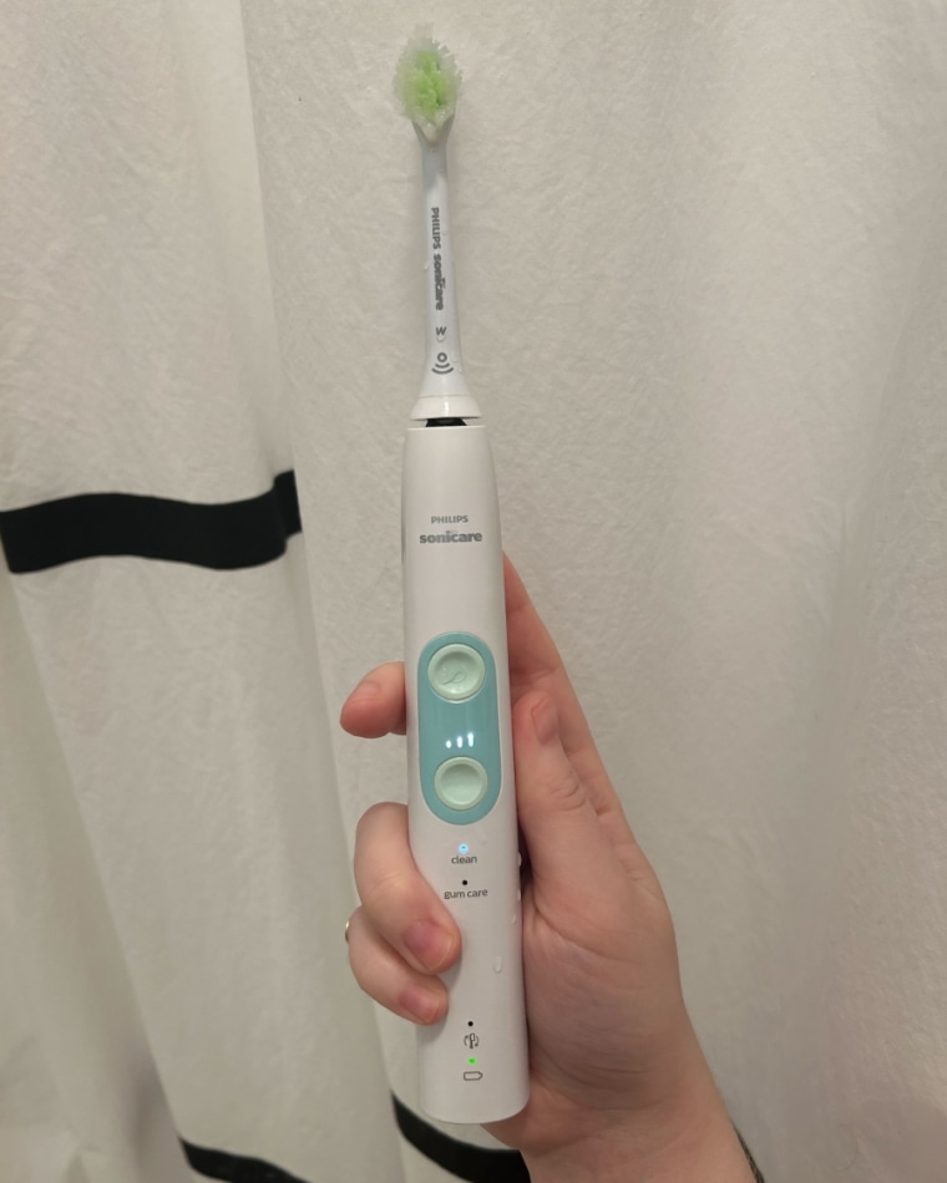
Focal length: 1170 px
[INFO] the teal mode button at (459, 727)–the green toothbrush bristle at (428, 86) distance: 0.14 meters
[INFO] length of the green toothbrush bristle: 0.02 meters
[INFO] distance camera to the teal mode button at (459, 727): 0.27 meters
[INFO] the teal mode button at (459, 727) width: 0.02 meters
[INFO] the green toothbrush bristle camera range: 0.26 meters
